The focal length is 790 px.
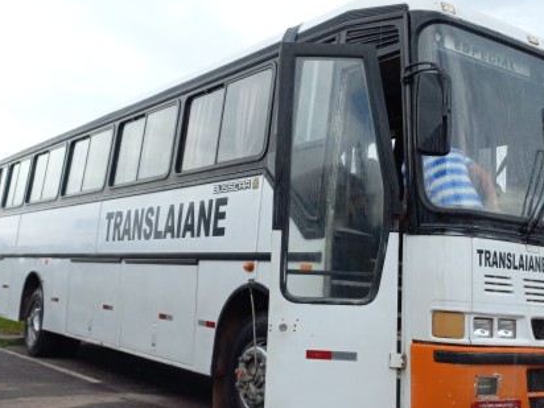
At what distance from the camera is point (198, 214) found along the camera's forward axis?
736cm

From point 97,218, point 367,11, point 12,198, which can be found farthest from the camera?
point 12,198

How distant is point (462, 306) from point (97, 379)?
6242 mm

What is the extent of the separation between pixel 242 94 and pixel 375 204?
8.11 feet

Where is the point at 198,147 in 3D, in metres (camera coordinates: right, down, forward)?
(-0.71, -0.55, 7.73)

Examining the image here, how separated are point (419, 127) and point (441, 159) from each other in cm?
35

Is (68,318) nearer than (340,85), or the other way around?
(340,85)

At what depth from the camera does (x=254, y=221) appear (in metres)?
6.43

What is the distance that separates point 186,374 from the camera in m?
10.8

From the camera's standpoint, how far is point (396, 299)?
16.3 ft

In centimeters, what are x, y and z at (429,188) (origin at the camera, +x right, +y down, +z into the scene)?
(101, -10, 499)

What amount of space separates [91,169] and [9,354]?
383 cm

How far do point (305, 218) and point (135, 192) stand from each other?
13.0 feet

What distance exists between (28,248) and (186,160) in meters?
5.61

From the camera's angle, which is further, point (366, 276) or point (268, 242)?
point (268, 242)

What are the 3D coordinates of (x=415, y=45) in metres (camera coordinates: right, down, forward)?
(0.96, -1.06, 5.27)

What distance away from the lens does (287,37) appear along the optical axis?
21.8ft

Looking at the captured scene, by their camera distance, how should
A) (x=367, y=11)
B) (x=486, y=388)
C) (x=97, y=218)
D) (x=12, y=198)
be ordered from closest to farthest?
(x=486, y=388) → (x=367, y=11) → (x=97, y=218) → (x=12, y=198)

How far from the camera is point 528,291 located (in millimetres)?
4992

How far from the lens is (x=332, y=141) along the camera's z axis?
215 inches

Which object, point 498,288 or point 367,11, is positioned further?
point 367,11

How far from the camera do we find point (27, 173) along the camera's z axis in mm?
13556

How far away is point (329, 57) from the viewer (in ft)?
17.8
